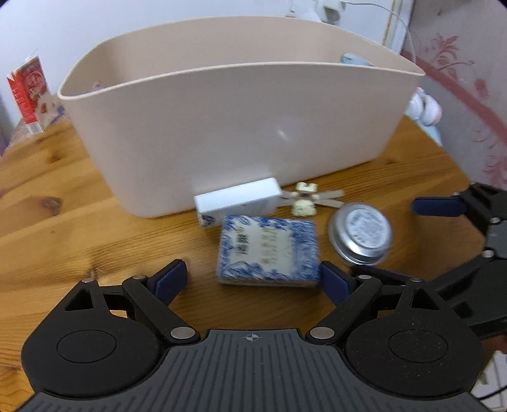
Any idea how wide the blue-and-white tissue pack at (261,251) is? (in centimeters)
6.4 centimeters or so.
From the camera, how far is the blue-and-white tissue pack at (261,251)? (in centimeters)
Close to 14.6 centimeters.
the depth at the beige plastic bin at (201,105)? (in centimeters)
About 10.3 centimeters from the camera.
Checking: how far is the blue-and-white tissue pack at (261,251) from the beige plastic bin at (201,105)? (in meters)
roughly 0.092 meters
